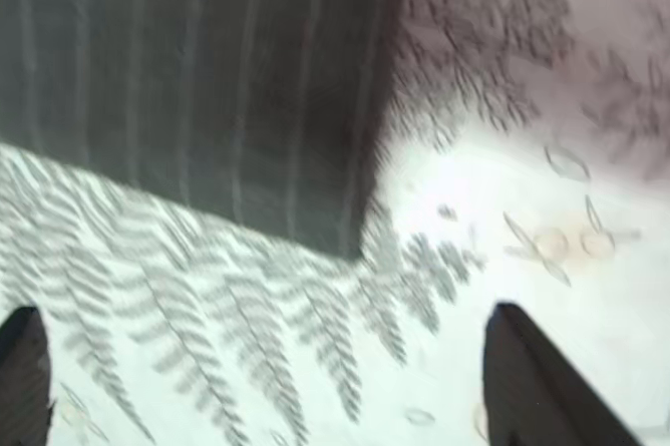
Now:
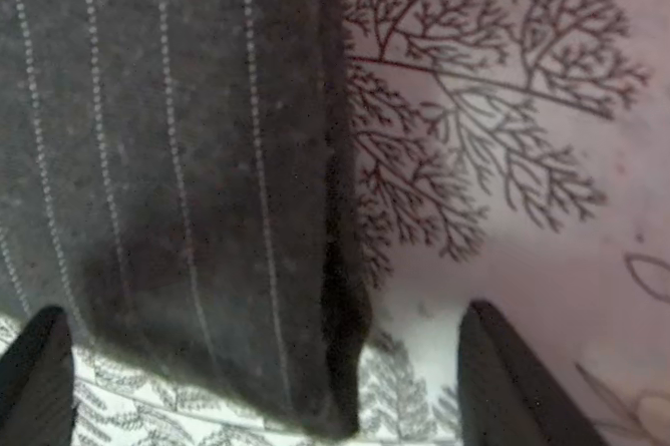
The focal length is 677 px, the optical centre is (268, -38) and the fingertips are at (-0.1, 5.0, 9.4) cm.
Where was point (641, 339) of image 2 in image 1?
[546, 198]
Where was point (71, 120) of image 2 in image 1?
[224, 28]
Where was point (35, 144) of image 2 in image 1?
[186, 43]
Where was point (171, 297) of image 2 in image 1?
[273, 156]
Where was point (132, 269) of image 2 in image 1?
[247, 137]
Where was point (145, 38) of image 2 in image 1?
out of view
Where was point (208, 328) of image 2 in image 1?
[297, 177]
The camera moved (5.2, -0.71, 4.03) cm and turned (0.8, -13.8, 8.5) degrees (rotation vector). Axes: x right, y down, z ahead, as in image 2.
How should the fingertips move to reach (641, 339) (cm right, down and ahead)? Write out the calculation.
Same point in image 1: (546, 198)
Lens distortion: small
Corrected for the turn = (546, 198) rotated by (-0.8, 13.8, -8.5) degrees = (804, 182)
Shift in x = 804 - 641 = 163 px
Pixels from centre = 804 - 268 = 536 px
Depth = (focal length * move right - pixels from centre * move ahead) / shift = (677 * 5.2 - 536 * 4.03) / 163 = (3520.4 - 2160.08) / 163 = 1360.32 / 163 = 8.3 cm
Right of the camera ≈ 4.6 cm
Down from the camera ≈ 4.4 cm
From the fingertips = (right, down, depth) - fingertips = (4.6, 4.4, 8.3) - (-0.1, 5.0, 9.4) = (4.7, -0.6, -1.1) cm
Is that point where the fingertips would close? maybe
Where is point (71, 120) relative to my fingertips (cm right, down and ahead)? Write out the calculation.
Same point in image 1: (224, 28)
Lens distortion: small
Corrected for the turn = (224, 28) rotated by (-0.8, 13.8, -8.5) degrees = (399, 32)
Shift in x = 399 - 71 = 328 px
Pixels from centre = 399 - 268 = 131 px
Depth = (focal length * move right - pixels from centre * move ahead) / shift = (677 * 5.2 - 131 * 4.03) / 328 = (3520.4 - 527.93) / 328 = 2992.47 / 328 = 9.1 cm
Right of the camera = (x - centre x) * depth / focal length = (71 - 268) * 9.1 / 677 = -2.6 cm
Down from the camera = (y - centre y) * depth / focal length = (120 - (-38)) * 9.1 / 677 = 2.1 cm
From the fingertips = (right, down, depth) - fingertips = (-2.6, 2.1, 9.1) - (-0.1, 5.0, 9.4) = (-2.5, -2.9, -0.3) cm
Is that point where the fingertips would close? no
